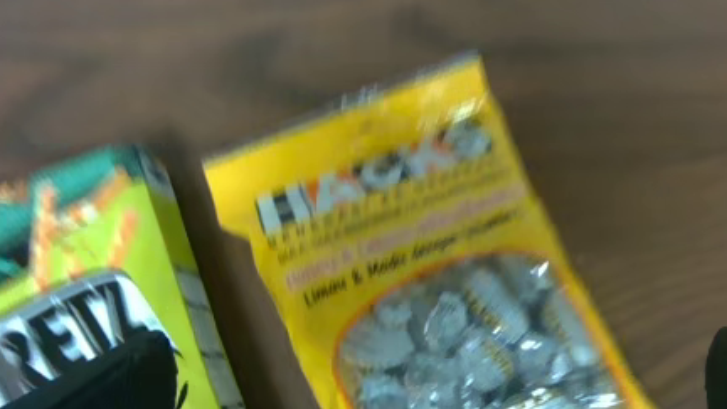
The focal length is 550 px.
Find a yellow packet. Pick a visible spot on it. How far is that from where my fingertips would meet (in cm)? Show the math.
Where the fingertips would meet: pixel (431, 375), depth ≈ 9.5 cm
Yellow packet: pixel (473, 384), depth ≈ 17.7 cm
Forward = object depth - fingertip depth = 17.7 - 9.5 = 8.2 cm
Right of the fingertips ≈ 1.4 cm
Down from the fingertips ≈ 3.3 cm
Total distance = √(forward² + right² + down²) = √(8.2² + 1.4² + 3.3²) = 8.9 cm
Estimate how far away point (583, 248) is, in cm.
21.3
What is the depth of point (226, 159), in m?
0.205
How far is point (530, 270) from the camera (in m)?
0.194
